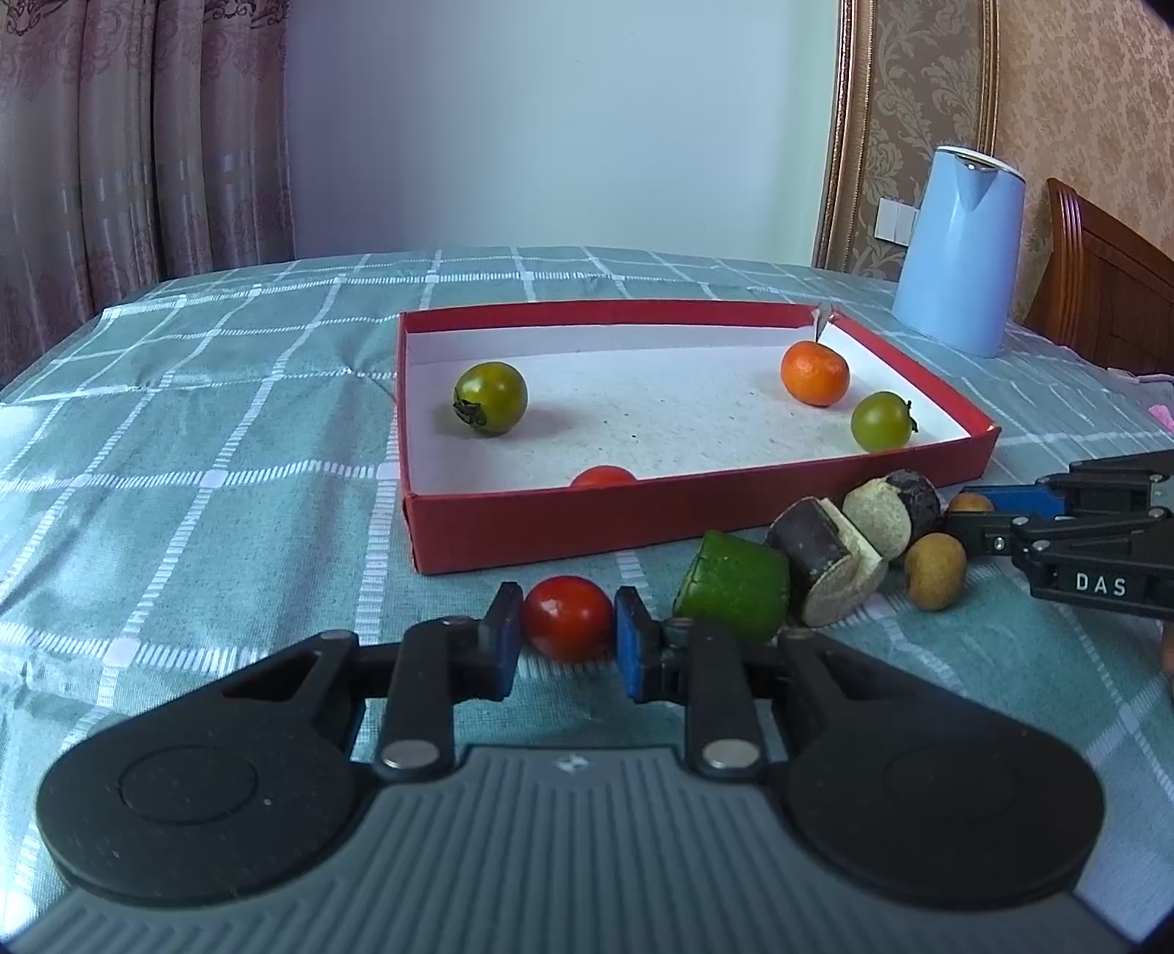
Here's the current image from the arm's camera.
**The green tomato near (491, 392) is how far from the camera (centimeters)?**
Roughly 24.2 centimeters from the viewpoint.

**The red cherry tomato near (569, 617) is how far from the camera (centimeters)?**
Roughly 13.8 centimeters from the viewpoint.

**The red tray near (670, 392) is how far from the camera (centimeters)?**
Roughly 30.9 centimeters from the viewpoint.

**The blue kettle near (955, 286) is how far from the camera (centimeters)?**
Roughly 47.3 centimeters from the viewpoint.

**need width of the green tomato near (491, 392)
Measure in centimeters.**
Roughly 3.4 centimeters.

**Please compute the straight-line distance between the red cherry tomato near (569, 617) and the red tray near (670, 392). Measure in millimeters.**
About 197 millimeters apart.

